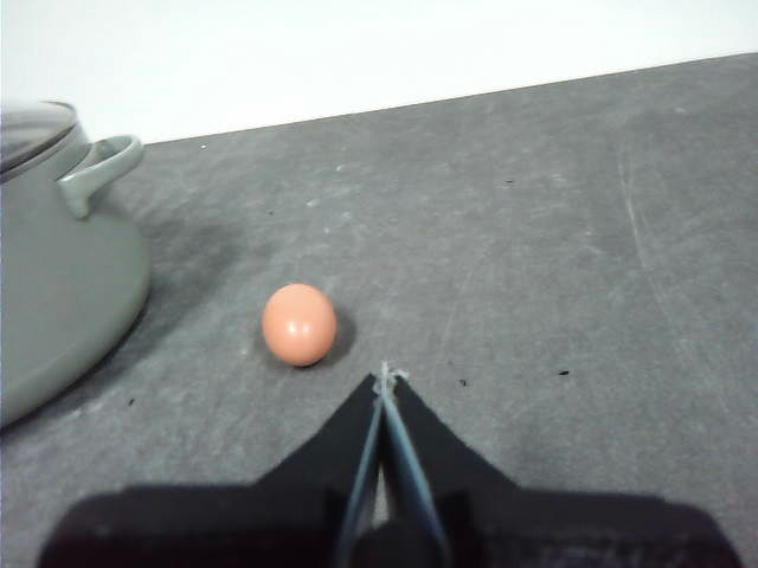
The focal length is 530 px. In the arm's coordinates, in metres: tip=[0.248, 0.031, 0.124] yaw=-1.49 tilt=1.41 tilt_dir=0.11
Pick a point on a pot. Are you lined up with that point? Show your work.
Pot: at (60, 272)
Going straight down, the gripper lands: below the image
Error right in the image ≈ -0.188 m
Error up in the image ≈ 0.156 m
Image right, in the arm's axes = (cos(yaw), sin(yaw)) = (cos(-1.49), sin(-1.49)) = (0.081, -0.997)
Image up, in the arm's axes = (-sin(yaw), cos(yaw)) = (0.997, 0.081)
Move = error right · image right + error up · image up = -0.188 · (0.081, -0.997) + 0.156 · (0.997, 0.081) = (0.140, 0.200) m
Goal = tip + move = (0.248, 0.031) + (0.140, 0.200) = (0.388, 0.231) m
Length of the move = √(0.140² + 0.200²) = 0.244 m
Lined up (within 0.02 m)? 0.244 ≥ 0.02, so no
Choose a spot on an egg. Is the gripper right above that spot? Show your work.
Egg: at (299, 326)
Going straight down, the gripper lands: below the image
Error right in the image ≈ -0.061 m
Error up in the image ≈ 0.140 m
Image right, in the arm's axes = (cos(yaw), sin(yaw)) = (cos(-1.49), sin(-1.49)) = (0.081, -0.997)
Image up, in the arm's axes = (-sin(yaw), cos(yaw)) = (0.997, 0.081)
Move = error right · image right + error up · image up = -0.061 · (0.081, -0.997) + 0.140 · (0.997, 0.081) = (0.135, 0.072) m
Goal = tip + move = (0.248, 0.031) + (0.135, 0.072) = (0.383, 0.103) m
Length of the move = √(0.135² + 0.072²) = 0.153 m
Lined up (within 0.02 m)? 0.153 ≥ 0.02, so no
